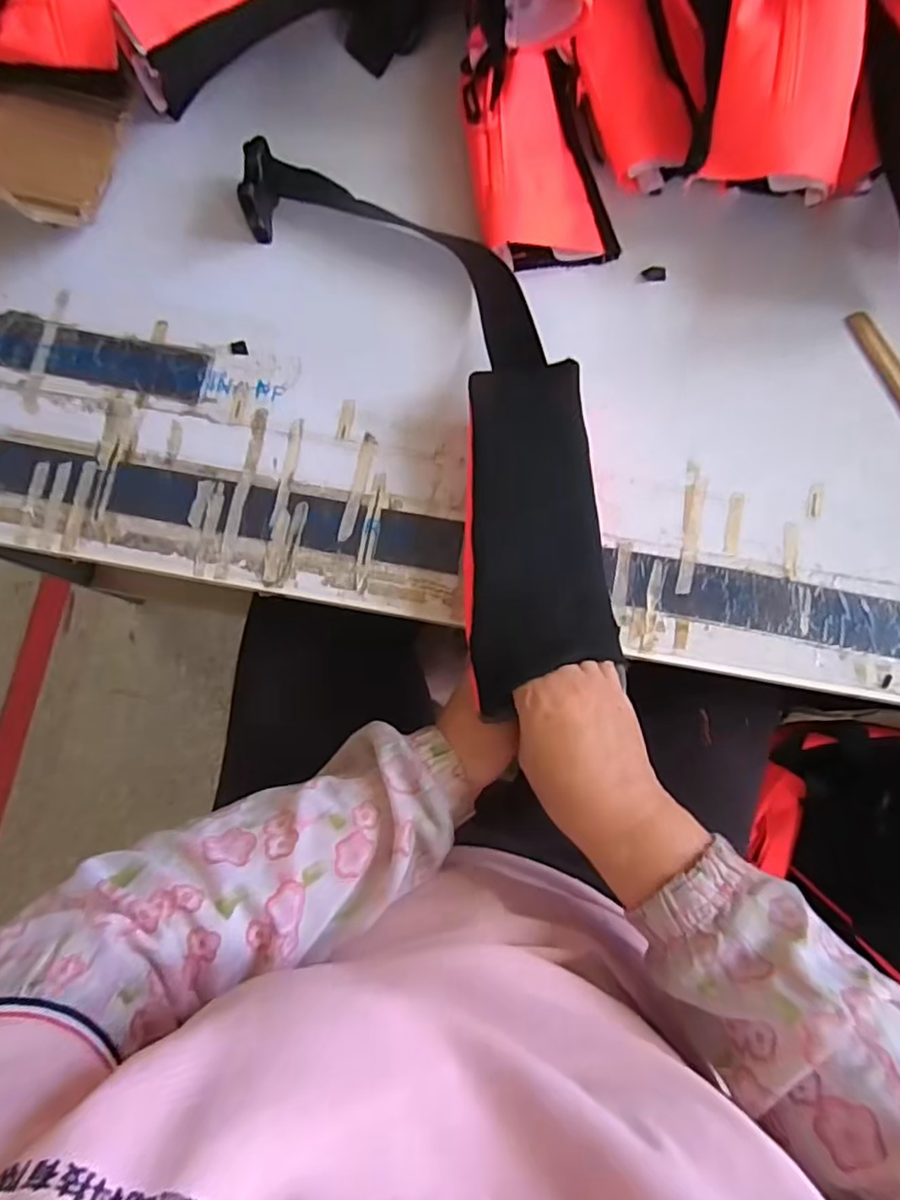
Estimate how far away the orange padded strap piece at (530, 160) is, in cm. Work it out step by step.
Endpoints: (515, 51), (575, 266)
Real size ≈ 17.0 cm
Size in the image = sqrt((575 - 515)^2 + (266 - 51)^2) = 223 px
Focal length ≈ 620 px
Depth = focal length * real size / size in the image = 620 * 17.0 / 223 = 47.3 cm
